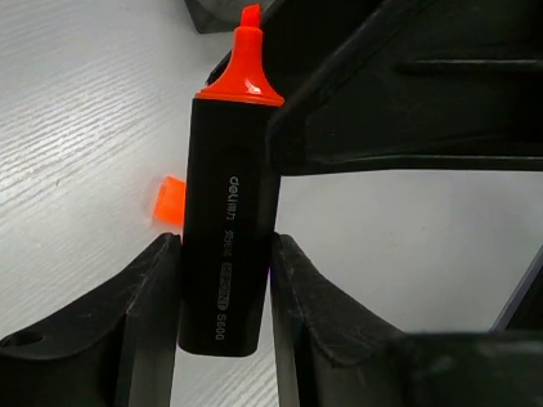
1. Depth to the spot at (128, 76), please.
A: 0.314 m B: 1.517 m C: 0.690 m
A
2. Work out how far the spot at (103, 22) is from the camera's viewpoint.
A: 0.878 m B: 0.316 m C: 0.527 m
B
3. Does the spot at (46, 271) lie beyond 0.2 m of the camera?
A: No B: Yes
B
